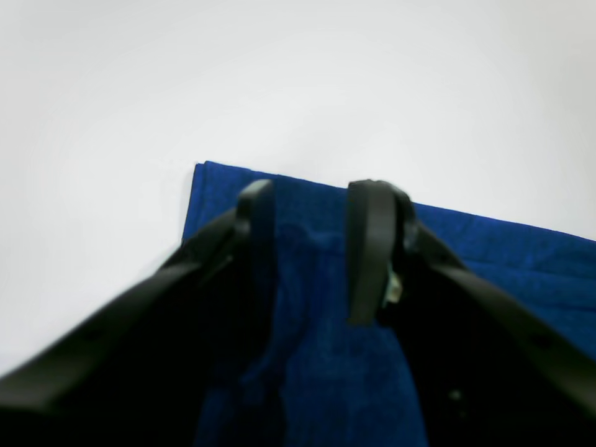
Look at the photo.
<question>Find the distance between the surface at (149, 169) and the camera. Use inches. A rough figure will do. Just the number.</question>
<answer>6</answer>
<question>Guess how far the surface at (11, 94) is from the lens. Use inches. A rough figure will do. Just the number.</question>
<answer>6</answer>
<question>What's the distance to the surface at (562, 105) from the camera position, in inches? A rough figure will do. Just the number.</question>
<answer>9</answer>
<question>From this vantage point, how far off is the surface at (463, 166), in inches? A rough figure will do. Just the number.</question>
<answer>8</answer>
